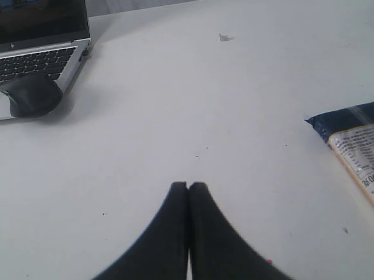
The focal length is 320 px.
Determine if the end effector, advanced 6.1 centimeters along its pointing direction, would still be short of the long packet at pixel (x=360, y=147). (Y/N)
Y
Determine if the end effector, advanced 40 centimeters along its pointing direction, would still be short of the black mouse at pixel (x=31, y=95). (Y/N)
N
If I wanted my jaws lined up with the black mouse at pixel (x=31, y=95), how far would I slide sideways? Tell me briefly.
19.3 centimeters left to line up with the black mouse at pixel (x=31, y=95).
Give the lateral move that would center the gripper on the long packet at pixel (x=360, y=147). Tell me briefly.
15.0 centimeters right or so.
